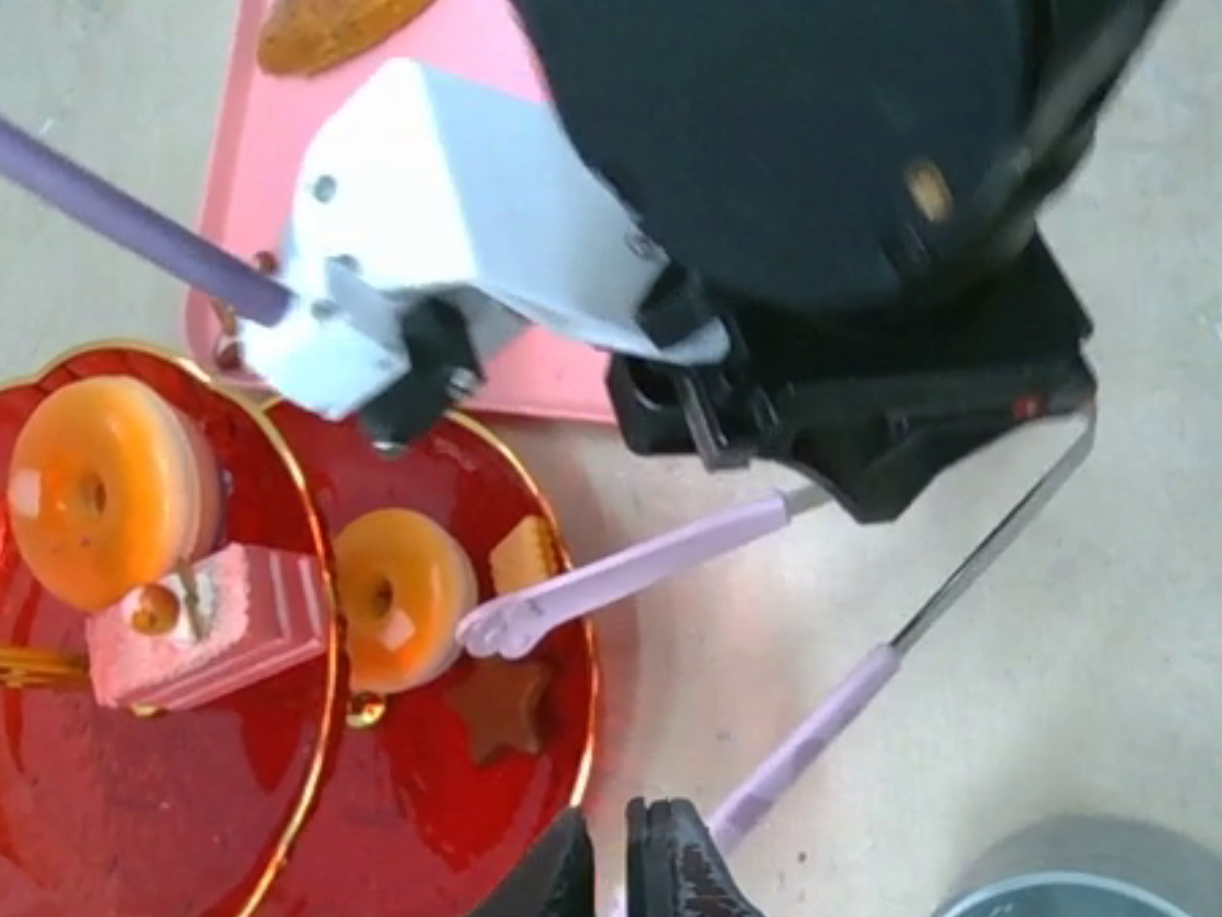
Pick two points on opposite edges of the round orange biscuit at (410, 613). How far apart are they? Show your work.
True size ≈ 6.5 cm
Edges: (397, 509), (420, 682)
Size in the image = √((420 − 397)² + (682 − 509)²) = 175 px
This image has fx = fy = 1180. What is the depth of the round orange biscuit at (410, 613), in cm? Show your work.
Depth = focal length × true size / size in the image = 1180 × 6.5 / 175 = 43.8 cm
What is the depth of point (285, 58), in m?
0.50
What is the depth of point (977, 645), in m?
0.38
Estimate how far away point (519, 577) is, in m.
0.42
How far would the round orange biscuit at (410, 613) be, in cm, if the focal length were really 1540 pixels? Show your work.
Depth = focal length × true size / size in the image = 1540 × 6.5 / 175 = 57.2 cm
